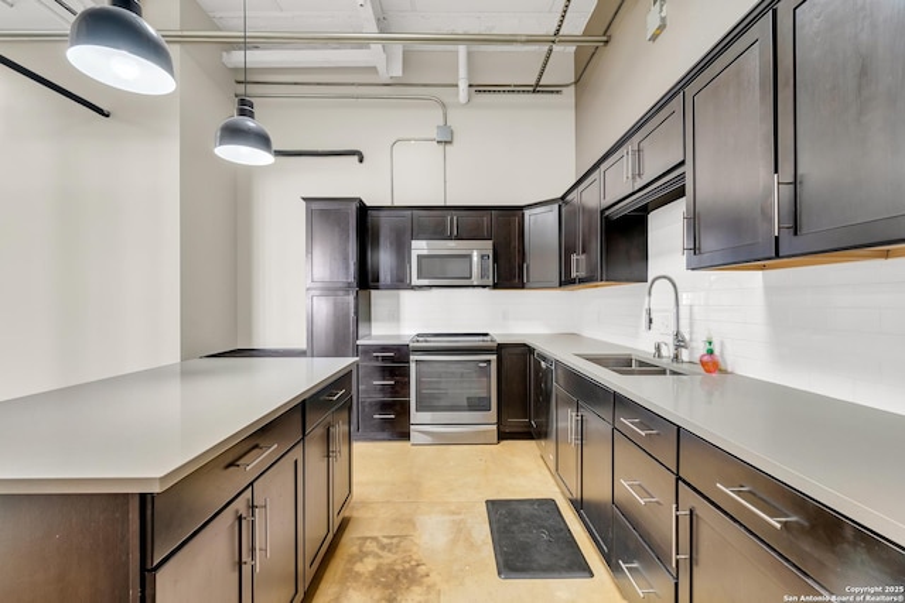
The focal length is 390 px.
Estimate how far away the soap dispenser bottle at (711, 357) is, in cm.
195.4
